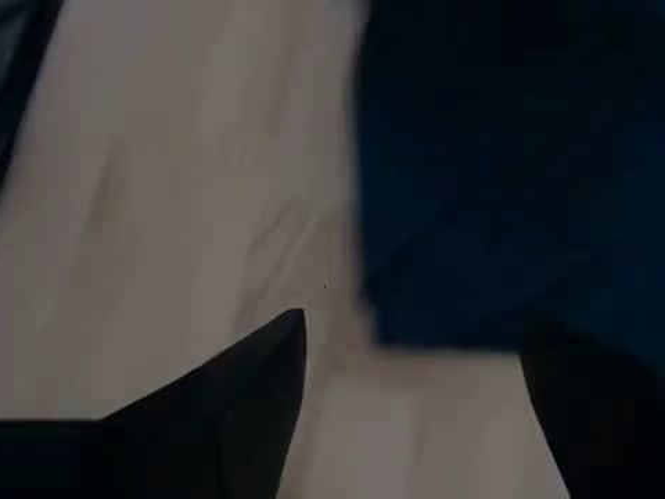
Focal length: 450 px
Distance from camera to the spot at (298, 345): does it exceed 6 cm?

Yes

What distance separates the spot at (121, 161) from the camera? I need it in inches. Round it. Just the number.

10

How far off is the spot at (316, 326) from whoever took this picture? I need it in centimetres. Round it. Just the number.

21

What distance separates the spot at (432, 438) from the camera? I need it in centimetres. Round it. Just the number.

19

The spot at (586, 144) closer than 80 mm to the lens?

No

